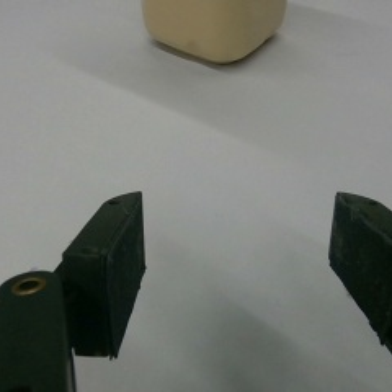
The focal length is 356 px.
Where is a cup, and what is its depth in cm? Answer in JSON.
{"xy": [214, 26], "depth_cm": 21.3}
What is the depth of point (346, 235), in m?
0.092
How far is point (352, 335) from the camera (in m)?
0.125
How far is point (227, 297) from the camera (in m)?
0.134
